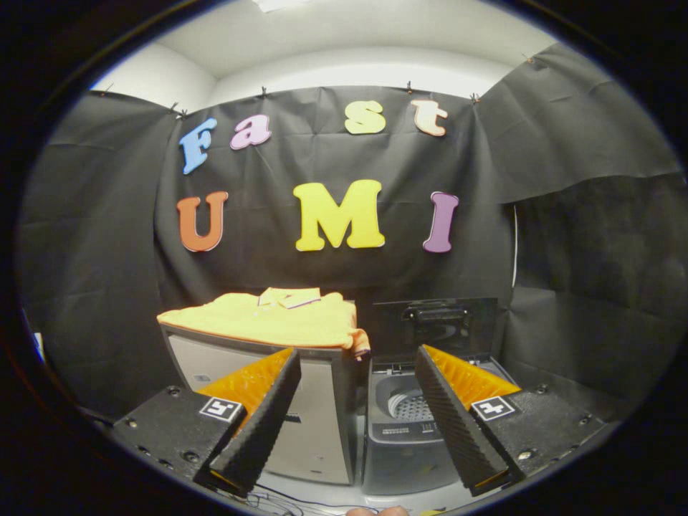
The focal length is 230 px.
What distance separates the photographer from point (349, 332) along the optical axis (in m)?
0.391

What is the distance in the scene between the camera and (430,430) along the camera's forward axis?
0.330 meters

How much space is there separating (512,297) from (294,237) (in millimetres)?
1000

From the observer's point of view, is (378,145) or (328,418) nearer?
(328,418)

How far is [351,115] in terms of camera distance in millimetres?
912

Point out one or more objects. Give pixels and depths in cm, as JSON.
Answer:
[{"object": "small top-loading washing machine", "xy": [398, 437], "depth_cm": 32.7}, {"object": "folded yellow shirt", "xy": [276, 319], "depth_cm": 45.7}, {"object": "grey cabinet", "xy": [297, 416], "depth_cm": 36.5}, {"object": "drum", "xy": [406, 406], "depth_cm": 55.8}]

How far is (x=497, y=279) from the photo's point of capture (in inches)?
35.03

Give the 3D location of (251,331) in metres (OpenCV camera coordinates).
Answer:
(-0.168, 0.148, 0.378)

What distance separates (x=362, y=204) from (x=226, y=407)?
3.009ft

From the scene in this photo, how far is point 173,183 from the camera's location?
0.978 m

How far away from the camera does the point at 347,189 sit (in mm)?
919

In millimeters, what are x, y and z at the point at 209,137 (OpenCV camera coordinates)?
(-735, -748, 948)

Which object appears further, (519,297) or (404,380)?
(519,297)

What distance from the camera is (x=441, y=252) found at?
0.963m

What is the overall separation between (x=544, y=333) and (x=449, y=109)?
1.289 m

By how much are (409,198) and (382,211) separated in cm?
13.4

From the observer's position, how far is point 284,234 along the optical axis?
3.131 ft

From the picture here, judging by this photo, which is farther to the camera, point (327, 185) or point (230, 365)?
point (327, 185)
